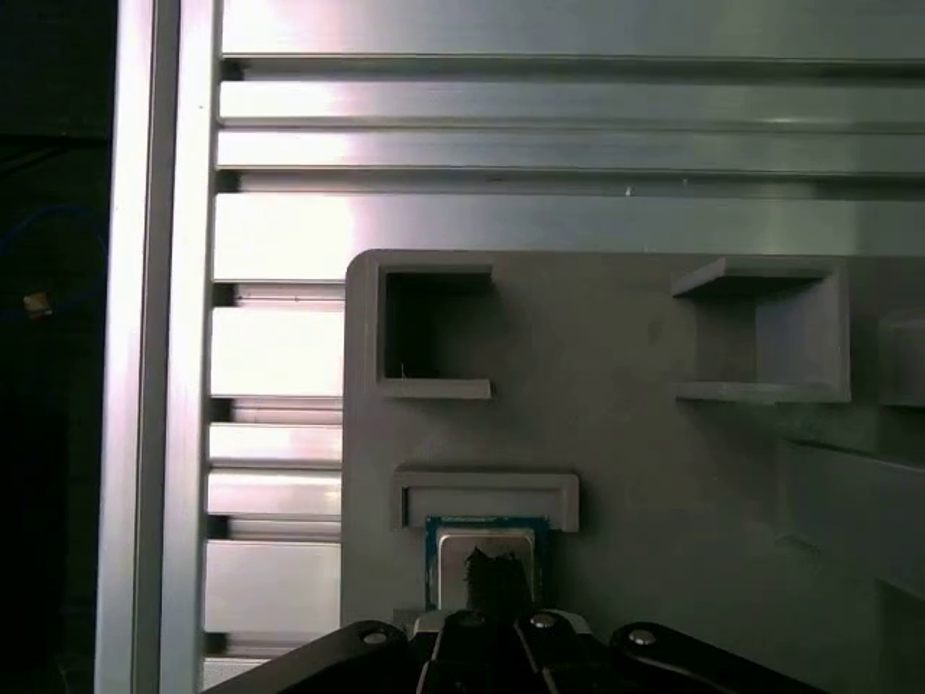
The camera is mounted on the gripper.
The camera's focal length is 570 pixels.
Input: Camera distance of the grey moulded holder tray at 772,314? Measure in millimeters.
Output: about 176mm
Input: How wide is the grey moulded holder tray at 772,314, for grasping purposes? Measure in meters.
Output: about 0.046m
